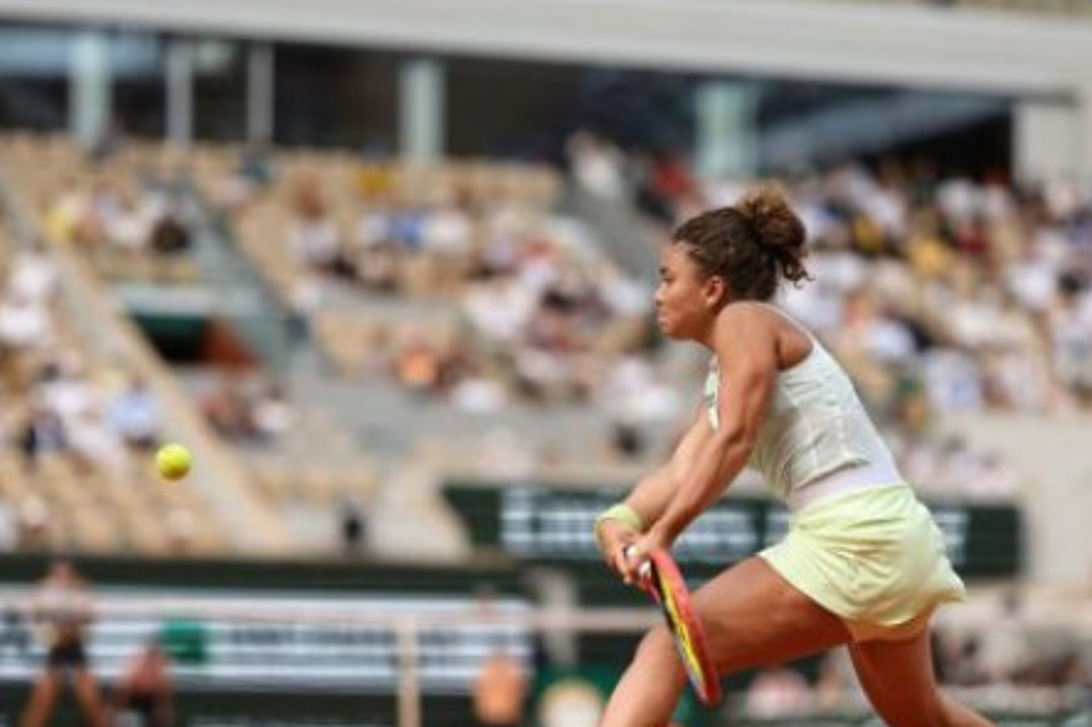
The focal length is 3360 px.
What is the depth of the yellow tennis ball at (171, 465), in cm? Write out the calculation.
Opposite edges: (173, 442), (173, 481)
True size ≈ 18.2 cm
Apparent size = 481 − 442 = 39 px
Depth = focal length × true size / apparent size = 3360 × 18.2 / 39 = 1568.0 cm
